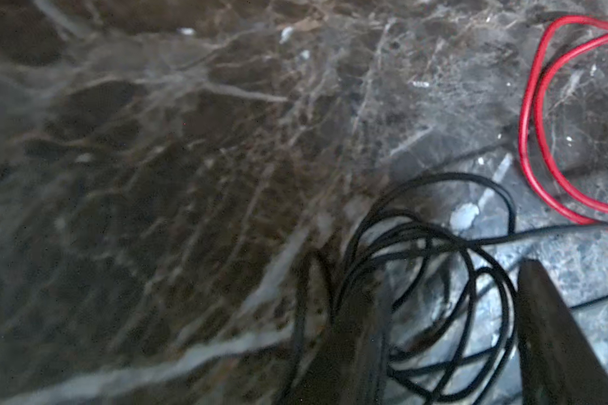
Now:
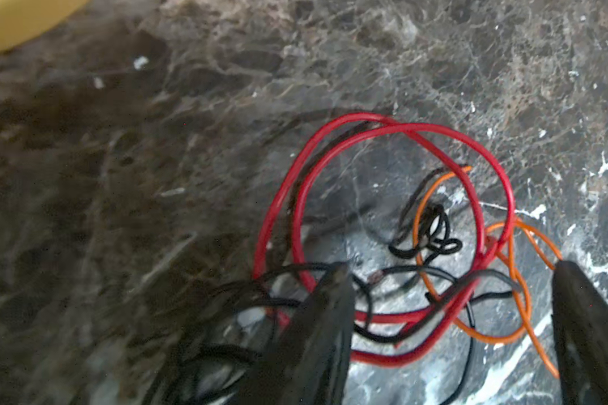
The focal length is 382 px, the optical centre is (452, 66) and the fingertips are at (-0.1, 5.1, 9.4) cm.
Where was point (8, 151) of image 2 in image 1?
[324, 9]
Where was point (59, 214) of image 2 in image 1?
[346, 73]
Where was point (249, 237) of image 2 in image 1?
[467, 146]
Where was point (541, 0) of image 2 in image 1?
out of view
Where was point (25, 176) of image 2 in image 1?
[331, 33]
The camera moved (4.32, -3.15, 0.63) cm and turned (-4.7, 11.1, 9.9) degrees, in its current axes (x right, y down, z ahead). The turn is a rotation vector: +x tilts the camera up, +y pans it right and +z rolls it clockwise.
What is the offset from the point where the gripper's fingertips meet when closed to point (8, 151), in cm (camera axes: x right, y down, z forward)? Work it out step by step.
Same point in image 1: (324, 9)
Lens distortion: small
With the camera's turn undone = (324, 9) rotated by (4.7, -11.1, -9.9) degrees = (220, 2)
Parallax in x = 220 - 8 = 212 px
Pixels from centre = 220 - 452 = -232 px
Depth = (focal length × move right - pixels from centre × move ahead) / parallax = (382 × 4.32 - (-232) × 0.63) / 212 = (1650.24 - (-146.16)) / 212 = 1796.4 / 212 = 8.5 cm
Right of the camera = (x - centre x) × depth / focal length = (8 - 452) × 8.5 / 382 = -9.9 cm
Down from the camera = (y - centre y) × depth / focal length = (151 - 66) × 8.5 / 382 = 1.9 cm
From the fingertips = (right, down, depth) - fingertips = (-9.9, 1.9, 8.5) - (-0.1, 5.1, 9.4) = (-9.8, -3.2, -0.9) cm
Would the fingertips close on that exact spot? no
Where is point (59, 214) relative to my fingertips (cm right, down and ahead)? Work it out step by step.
Same point in image 1: (346, 73)
Lens distortion: small
With the camera's turn undone = (346, 73) rotated by (4.7, -11.1, -9.9) degrees = (261, 67)
Parallax in x = 261 - 59 = 202 px
Pixels from centre = 261 - 452 = -191 px
Depth = (focal length × move right - pixels from centre × move ahead) / parallax = (382 × 4.32 - (-191) × 0.63) / 202 = (1650.24 - (-120.33)) / 202 = 1770.57 / 202 = 8.8 cm
Right of the camera ≈ -9.1 cm
Down from the camera ≈ 3.2 cm
From the fingertips = (right, down, depth) - fingertips = (-9.1, 3.2, 8.8) - (-0.1, 5.1, 9.4) = (-9.0, -1.9, -0.6) cm
Would the fingertips close on that exact spot? no
